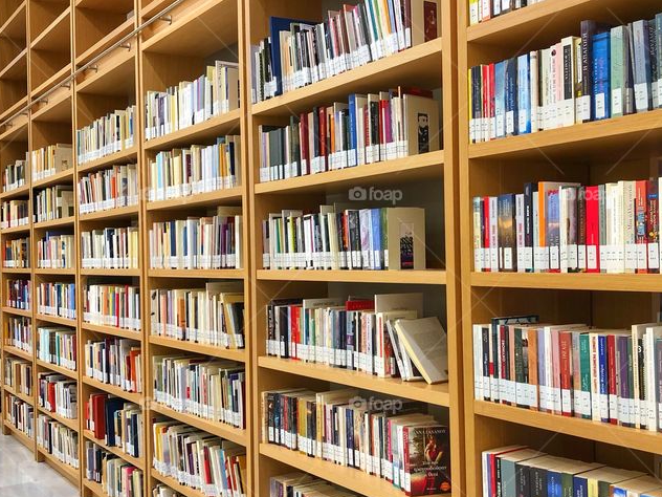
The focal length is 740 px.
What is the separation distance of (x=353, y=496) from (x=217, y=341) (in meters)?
1.07

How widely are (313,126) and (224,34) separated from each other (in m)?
1.34

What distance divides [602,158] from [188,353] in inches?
110

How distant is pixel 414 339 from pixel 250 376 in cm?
104

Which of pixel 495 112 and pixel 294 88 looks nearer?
pixel 495 112

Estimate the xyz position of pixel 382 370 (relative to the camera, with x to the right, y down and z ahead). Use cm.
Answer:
(18, 41, 249)

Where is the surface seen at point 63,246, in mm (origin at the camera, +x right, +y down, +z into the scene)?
(-2045, -11, 5708)

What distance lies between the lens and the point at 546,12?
6.19 feet

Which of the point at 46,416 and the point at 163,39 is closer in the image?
the point at 163,39

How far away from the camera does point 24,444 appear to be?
21.9 feet

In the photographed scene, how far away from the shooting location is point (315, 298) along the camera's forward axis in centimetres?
325

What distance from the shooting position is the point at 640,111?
1.72m

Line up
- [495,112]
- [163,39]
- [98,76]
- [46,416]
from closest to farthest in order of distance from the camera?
[495,112]
[163,39]
[98,76]
[46,416]

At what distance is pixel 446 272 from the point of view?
2163mm

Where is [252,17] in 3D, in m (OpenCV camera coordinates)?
(-0.33, -0.98, 3.16)

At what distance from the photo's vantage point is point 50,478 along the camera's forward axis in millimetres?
5560

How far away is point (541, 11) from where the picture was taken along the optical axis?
74.8 inches

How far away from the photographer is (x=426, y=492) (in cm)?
236

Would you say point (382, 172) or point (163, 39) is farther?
point (163, 39)

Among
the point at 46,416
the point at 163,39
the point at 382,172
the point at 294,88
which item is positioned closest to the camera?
the point at 382,172

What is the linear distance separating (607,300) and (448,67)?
2.81ft

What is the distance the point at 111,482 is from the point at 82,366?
90 centimetres

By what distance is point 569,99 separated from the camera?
1872mm
